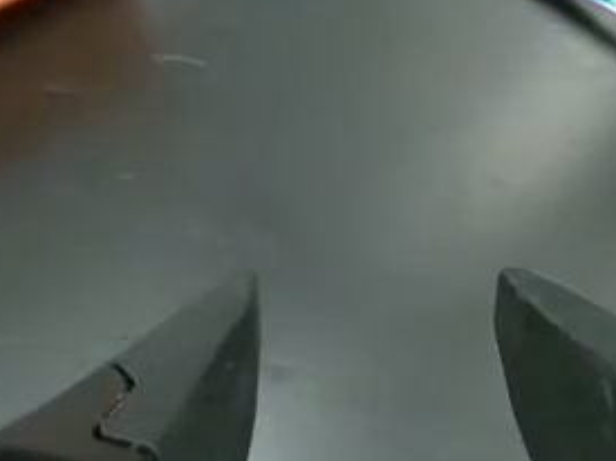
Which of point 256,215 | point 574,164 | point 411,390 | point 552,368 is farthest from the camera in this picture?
point 574,164

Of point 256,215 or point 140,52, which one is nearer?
point 256,215

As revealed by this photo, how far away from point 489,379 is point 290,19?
0.140 m

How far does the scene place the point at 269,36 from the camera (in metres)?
0.243

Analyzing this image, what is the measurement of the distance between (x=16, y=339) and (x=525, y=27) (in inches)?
7.75

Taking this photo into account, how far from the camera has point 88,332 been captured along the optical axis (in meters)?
0.176

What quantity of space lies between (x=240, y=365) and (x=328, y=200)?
0.395ft

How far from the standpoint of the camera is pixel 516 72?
0.243 metres

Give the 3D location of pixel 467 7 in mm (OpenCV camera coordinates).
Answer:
(59, -82, 262)

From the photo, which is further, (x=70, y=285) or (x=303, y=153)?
(x=303, y=153)

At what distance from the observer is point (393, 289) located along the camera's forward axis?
190 mm

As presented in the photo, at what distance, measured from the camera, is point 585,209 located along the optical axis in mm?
211

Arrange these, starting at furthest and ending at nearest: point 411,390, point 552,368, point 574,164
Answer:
1. point 574,164
2. point 411,390
3. point 552,368

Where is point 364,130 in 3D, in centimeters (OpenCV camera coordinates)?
(1.7, -3.1, 22.2)

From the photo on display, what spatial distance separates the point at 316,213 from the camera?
20.2 centimetres

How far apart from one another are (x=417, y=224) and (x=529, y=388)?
0.110 meters

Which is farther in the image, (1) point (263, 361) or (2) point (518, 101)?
(2) point (518, 101)

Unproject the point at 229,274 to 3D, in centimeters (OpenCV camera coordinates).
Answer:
(-2.0, 1.1, 18.8)

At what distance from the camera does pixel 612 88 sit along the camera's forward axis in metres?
0.243

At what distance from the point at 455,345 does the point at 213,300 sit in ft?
0.334

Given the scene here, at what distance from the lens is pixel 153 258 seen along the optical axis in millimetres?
189

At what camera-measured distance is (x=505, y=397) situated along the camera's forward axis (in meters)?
0.175

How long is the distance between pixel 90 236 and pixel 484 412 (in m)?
0.108
